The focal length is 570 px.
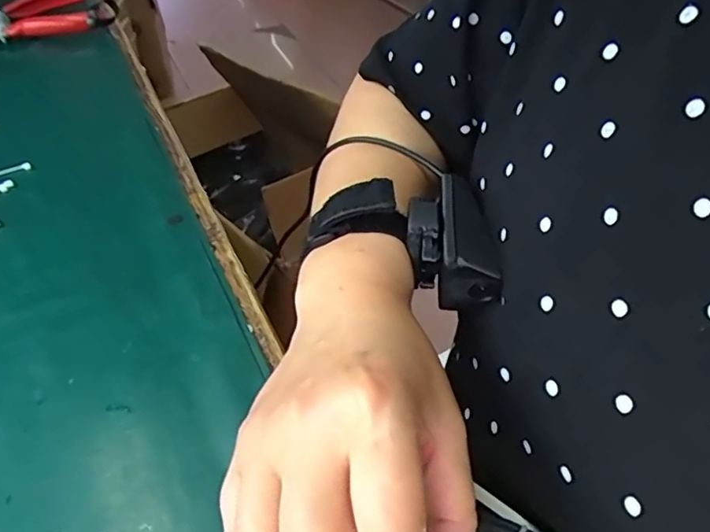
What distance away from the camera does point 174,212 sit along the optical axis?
1.240ft

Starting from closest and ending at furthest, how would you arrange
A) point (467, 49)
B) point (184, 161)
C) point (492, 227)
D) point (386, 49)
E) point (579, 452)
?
point (579, 452) → point (492, 227) → point (467, 49) → point (386, 49) → point (184, 161)

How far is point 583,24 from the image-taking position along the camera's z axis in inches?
9.00

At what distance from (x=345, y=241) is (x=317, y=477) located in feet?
0.398

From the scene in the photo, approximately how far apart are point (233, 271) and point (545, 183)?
0.197 metres

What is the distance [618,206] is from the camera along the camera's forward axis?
0.196 meters

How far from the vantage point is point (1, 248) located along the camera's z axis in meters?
0.347

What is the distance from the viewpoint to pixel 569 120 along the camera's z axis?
0.735 feet

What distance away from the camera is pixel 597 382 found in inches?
7.79

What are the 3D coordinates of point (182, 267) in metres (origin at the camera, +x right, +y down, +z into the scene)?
(-0.106, 0.001, 0.348)

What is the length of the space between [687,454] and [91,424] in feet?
0.813

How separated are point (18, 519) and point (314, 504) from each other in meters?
0.155

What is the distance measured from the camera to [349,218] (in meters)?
0.270

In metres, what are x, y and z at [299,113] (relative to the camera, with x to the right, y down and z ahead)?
(-0.130, -0.358, 1.333)

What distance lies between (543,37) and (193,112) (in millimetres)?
1230

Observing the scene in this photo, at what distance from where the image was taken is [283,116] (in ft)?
4.351

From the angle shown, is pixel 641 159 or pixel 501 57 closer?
pixel 641 159

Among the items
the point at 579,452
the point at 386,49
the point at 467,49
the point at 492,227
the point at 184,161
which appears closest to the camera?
the point at 579,452

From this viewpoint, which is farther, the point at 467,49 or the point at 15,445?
the point at 467,49

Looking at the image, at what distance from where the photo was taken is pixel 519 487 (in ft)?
0.847

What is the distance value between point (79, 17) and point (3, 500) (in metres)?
0.443

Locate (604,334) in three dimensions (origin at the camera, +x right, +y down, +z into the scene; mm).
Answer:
(84, 23, 198)

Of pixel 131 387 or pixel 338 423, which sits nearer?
pixel 338 423
